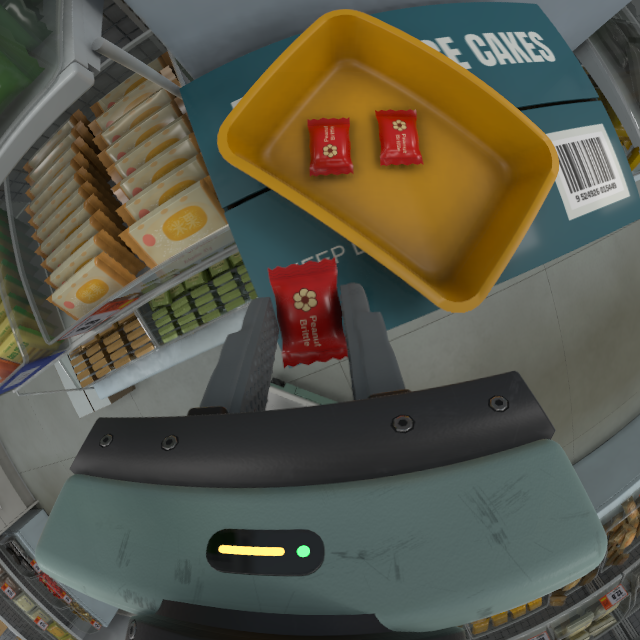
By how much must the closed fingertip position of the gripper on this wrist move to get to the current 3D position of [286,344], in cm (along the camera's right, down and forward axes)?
(-1.0, 1.7, -0.1)

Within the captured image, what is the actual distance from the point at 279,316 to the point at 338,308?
0.028 metres

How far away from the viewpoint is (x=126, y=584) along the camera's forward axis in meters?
0.033

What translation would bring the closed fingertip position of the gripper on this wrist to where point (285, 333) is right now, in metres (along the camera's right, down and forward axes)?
(-0.011, 0.012, -0.004)

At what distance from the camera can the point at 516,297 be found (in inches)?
44.99

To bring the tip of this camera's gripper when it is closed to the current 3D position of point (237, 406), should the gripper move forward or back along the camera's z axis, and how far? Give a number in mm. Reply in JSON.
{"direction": "back", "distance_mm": 64}

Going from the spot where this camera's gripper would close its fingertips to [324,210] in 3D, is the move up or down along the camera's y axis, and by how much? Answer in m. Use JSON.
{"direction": "up", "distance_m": 0.060}

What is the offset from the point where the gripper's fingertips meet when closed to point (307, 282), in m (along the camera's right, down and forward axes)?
(0.000, -0.012, -0.007)

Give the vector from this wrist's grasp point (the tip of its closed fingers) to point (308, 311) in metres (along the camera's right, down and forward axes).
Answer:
(0.000, 0.002, -0.008)

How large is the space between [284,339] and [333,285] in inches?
1.37

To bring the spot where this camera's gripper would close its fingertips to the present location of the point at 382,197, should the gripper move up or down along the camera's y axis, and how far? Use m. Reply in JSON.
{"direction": "up", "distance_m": 0.089}

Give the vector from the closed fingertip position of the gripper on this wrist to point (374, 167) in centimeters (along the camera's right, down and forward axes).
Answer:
(4.8, -11.3, 7.2)

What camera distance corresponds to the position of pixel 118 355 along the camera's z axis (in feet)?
2.574

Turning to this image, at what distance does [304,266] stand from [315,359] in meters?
0.045

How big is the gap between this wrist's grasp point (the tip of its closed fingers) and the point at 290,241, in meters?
0.106

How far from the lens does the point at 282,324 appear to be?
149mm

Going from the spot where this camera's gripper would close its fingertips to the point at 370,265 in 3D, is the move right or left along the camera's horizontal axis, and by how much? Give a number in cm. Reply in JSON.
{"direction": "right", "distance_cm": 4.5}

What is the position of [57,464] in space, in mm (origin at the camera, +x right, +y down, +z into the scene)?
(-1814, 998, 1493)

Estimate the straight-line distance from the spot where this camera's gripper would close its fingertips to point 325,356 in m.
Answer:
0.025

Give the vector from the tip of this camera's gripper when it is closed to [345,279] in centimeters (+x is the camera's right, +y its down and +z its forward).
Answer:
(2.5, -2.6, 9.0)
